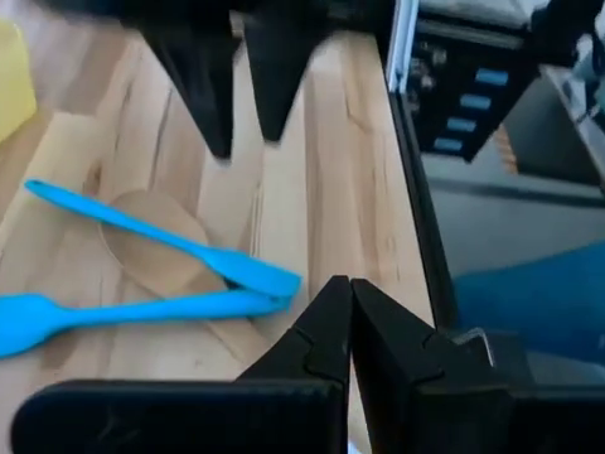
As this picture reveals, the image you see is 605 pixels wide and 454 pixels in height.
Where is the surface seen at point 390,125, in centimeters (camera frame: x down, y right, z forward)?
(-10.5, 9.1, 42.3)

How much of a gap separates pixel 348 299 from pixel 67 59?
1.392 feet

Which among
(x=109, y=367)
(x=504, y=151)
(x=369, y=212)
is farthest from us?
(x=504, y=151)

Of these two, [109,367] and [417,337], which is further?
[109,367]

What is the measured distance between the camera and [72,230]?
11.59 inches

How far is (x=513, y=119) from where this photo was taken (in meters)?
1.979

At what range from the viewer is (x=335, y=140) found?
397mm

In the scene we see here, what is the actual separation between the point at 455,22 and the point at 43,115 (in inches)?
19.43

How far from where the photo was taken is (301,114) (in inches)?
16.14

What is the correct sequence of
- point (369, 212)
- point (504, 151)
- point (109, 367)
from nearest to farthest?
point (109, 367)
point (369, 212)
point (504, 151)

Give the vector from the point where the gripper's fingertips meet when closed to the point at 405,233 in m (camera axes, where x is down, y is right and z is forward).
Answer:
(-0.014, 0.076, 0.237)

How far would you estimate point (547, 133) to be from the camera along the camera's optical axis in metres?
1.968

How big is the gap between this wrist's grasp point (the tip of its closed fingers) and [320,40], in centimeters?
16.4

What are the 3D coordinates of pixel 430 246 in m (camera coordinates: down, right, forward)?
(0.017, 0.109, 0.344)

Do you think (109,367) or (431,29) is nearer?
(109,367)

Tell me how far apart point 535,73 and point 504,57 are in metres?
0.055

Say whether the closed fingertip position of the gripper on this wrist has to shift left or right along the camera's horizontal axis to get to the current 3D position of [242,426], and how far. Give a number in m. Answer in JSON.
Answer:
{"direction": "left", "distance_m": 0.017}

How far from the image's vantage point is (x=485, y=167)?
1.735 m

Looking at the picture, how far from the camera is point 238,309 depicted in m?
0.264

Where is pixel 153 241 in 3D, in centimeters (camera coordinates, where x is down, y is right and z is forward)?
(1.0, -10.6, 29.1)

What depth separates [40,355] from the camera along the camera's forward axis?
0.801ft

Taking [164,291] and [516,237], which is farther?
[516,237]

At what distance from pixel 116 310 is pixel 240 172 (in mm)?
152

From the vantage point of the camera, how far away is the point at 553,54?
0.538 meters

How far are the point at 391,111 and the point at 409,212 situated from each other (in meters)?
0.137

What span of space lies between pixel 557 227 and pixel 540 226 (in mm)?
82

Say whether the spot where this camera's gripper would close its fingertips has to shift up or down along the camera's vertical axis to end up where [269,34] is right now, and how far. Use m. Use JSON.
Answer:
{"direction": "up", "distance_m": 0.131}
